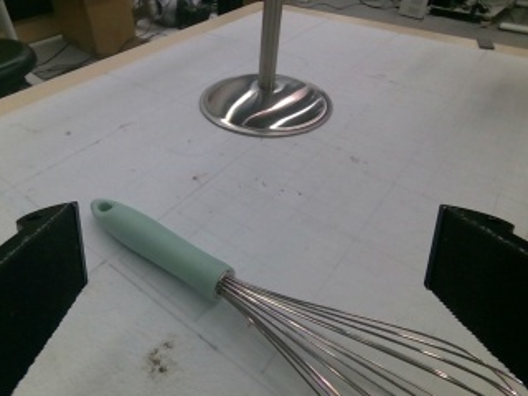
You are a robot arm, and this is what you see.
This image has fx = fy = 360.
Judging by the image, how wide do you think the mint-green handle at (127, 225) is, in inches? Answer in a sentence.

To fit around the mint-green handle at (127, 225), the fingers should spread 0.9 in.

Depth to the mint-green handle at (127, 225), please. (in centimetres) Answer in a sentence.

In camera coordinates, the mint-green handle at (127, 225) has a depth of 24.2 cm.

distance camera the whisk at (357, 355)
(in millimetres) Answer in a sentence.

The whisk at (357, 355) appears at a camera distance of 193 mm.

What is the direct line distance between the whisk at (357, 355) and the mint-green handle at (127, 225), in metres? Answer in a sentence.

In the real scene, the whisk at (357, 355) and the mint-green handle at (127, 225) are separated by 0.160 m, point to point.

